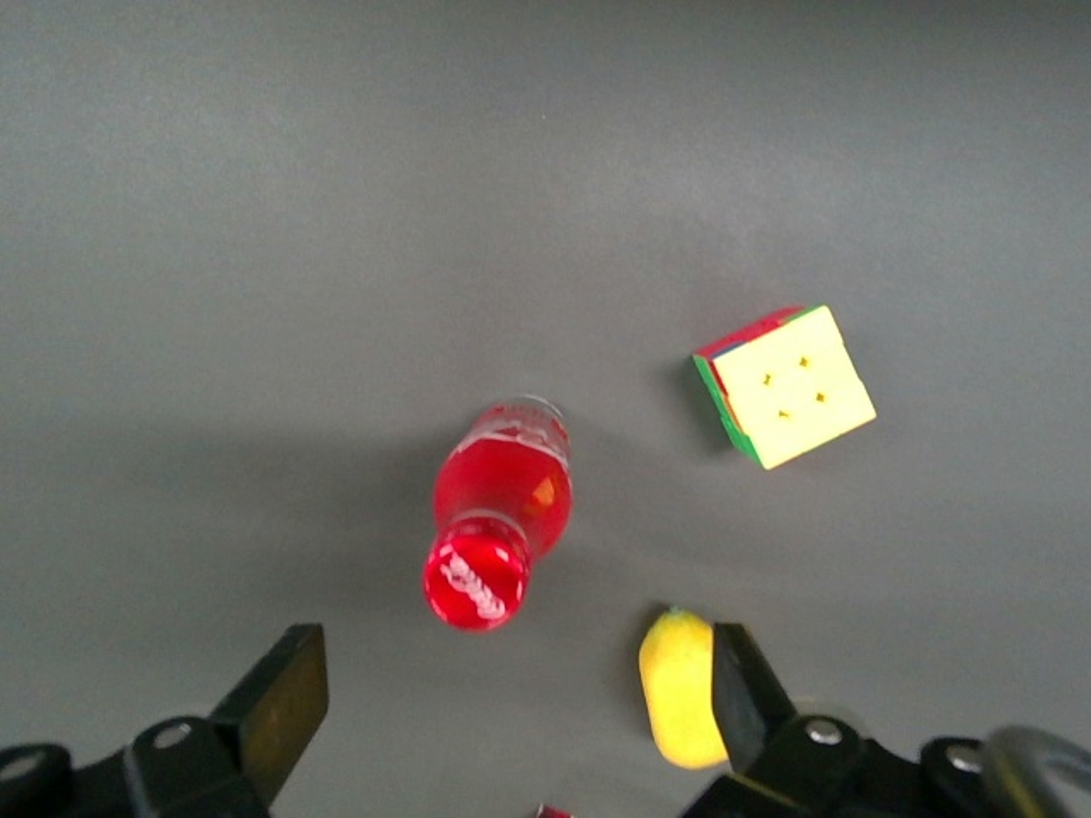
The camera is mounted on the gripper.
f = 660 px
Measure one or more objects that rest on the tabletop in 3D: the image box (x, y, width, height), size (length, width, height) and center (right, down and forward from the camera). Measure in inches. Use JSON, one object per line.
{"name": "red bottle", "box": [423, 395, 148, 236], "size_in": [1.8, 1.6, 7.3], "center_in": [-0.5, 0.9, 10.3]}

